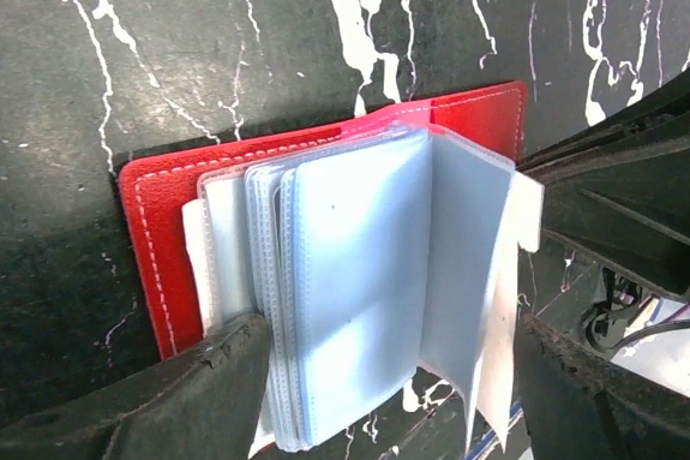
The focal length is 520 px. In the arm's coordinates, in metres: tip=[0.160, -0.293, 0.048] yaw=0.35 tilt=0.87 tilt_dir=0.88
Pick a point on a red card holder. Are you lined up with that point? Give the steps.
Red card holder: at (479, 113)
Going straight down, the gripper lands at: (365, 305)
Gap right in the picture ≈ 0.076 m
Gap up in the picture ≈ 0.042 m
Picture right, in the arm's axes = (cos(yaw), sin(yaw)) = (cos(0.35), sin(0.35)) = (0.939, 0.343)
Picture up, in the arm's axes = (-sin(yaw), cos(yaw)) = (-0.343, 0.939)
Move = gap right × picture right + gap up × picture up = 0.076 × (0.939, 0.343) + 0.042 × (-0.343, 0.939) = (0.057, 0.066) m
New position = tip + move = (0.160, -0.293) + (0.057, 0.066) = (0.217, -0.227) m
Length of the move = √(0.057² + 0.066²) = 0.087 m
Lined up (within 0.02 m)? 0.087 ≥ 0.02, so no
